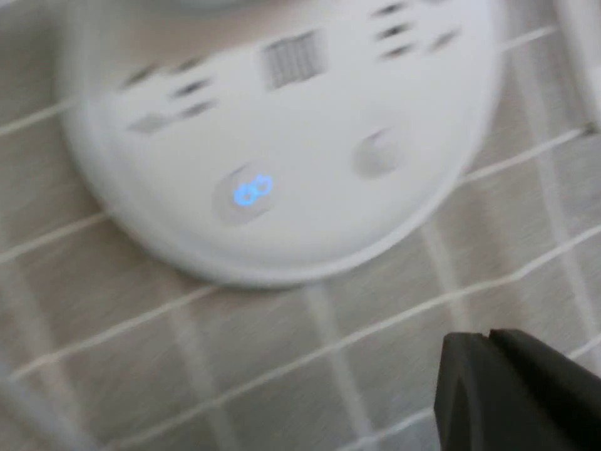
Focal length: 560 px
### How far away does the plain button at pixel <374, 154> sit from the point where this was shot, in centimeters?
18.5 cm

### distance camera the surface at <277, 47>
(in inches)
7.0 in

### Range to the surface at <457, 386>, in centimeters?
10.4 cm

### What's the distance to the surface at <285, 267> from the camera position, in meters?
0.186 m

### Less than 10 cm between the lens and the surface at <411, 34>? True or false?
false

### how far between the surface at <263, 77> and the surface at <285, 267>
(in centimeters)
6.1 cm

